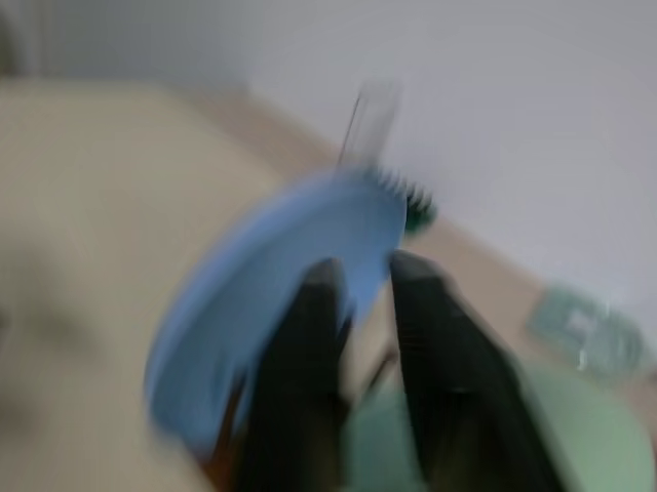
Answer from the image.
**Question:** distance from the spot at pixel (213, 30) to the spot at pixel (366, 229) (millimetres)?
**Answer:** 796

**Question:** I need the actual distance from the spot at pixel (585, 363) to the spot at pixel (273, 337), not the on-screen one. In millimetres, please.
**Answer:** 521

**Question:** Which is the more distant of the spot at pixel (273, 337) and the spot at pixel (213, 30)?
**Answer:** spot at pixel (213, 30)

